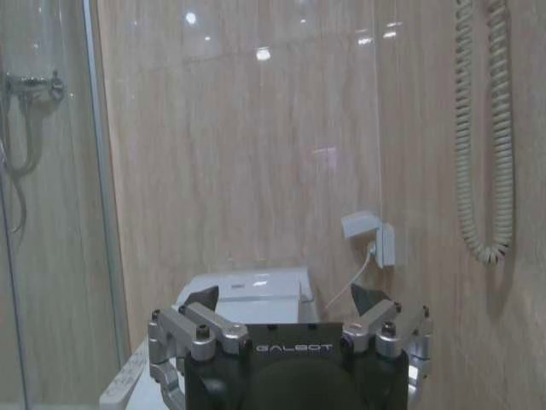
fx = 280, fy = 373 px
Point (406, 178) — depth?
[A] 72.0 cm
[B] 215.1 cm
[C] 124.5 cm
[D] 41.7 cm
A
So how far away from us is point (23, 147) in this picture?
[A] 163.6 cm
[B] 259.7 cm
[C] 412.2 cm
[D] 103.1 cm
D
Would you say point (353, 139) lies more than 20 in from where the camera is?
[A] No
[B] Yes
B
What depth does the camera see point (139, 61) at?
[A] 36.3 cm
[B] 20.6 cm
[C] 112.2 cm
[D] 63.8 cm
C
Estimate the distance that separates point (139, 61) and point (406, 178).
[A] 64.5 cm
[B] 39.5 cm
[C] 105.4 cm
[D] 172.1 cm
C
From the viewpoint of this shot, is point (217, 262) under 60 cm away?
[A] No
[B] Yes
A
